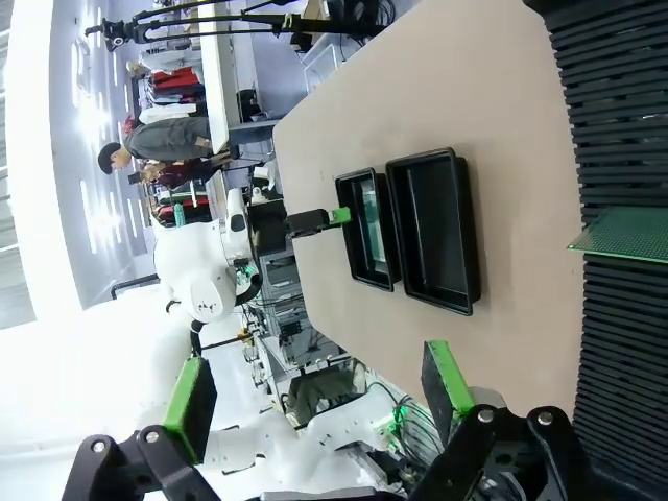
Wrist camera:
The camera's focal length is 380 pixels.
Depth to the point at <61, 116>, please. 3.30 meters.
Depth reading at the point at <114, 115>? 5.52 meters.
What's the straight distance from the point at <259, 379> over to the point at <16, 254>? 3.05 meters.
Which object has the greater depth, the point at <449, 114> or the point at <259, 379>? The point at <259, 379>.
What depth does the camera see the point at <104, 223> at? 4.76 meters.
